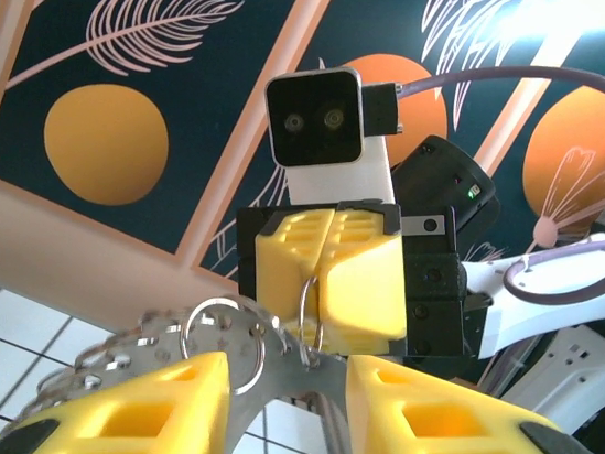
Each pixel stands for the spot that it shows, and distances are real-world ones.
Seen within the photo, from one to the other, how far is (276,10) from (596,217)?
0.616 meters

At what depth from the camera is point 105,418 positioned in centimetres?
6.7

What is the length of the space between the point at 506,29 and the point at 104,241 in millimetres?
675

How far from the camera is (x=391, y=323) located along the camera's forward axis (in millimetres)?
137

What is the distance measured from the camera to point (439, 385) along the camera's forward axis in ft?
0.254

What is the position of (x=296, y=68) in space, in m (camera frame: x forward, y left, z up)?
(0.616, 0.008, 0.226)

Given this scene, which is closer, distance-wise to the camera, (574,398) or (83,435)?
(83,435)

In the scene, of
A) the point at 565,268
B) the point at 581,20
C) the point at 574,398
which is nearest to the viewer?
the point at 565,268

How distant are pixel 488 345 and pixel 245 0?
0.517m

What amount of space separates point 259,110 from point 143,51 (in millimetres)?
179

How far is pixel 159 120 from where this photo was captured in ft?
2.022

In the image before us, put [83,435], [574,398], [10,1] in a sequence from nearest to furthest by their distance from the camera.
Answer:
[83,435], [574,398], [10,1]

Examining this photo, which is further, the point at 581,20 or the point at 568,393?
the point at 581,20

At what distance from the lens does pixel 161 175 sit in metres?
0.641

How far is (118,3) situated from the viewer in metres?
0.564

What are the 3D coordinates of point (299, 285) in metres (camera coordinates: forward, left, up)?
(0.128, 0.001, -0.017)

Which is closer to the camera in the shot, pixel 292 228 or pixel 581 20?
pixel 292 228

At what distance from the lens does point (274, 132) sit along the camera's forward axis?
0.672 ft

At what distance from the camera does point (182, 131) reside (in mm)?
625

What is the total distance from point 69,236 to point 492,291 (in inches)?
23.25

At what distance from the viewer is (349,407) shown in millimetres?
89

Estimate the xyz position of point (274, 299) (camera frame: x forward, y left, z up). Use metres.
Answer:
(0.139, 0.009, -0.023)

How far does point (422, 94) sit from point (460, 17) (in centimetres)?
11.5
